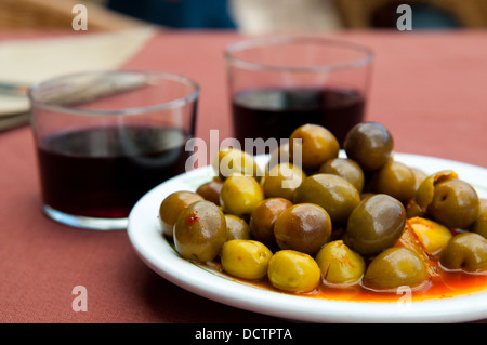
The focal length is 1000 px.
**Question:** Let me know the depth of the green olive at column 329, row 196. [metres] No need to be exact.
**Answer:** 0.42 m.

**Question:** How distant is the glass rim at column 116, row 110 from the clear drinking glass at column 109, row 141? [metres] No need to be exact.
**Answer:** 0.02 m.

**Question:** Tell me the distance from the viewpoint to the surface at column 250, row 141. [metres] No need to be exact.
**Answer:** 0.55 m.

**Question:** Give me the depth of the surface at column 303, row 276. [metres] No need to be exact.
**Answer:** 0.39 m.

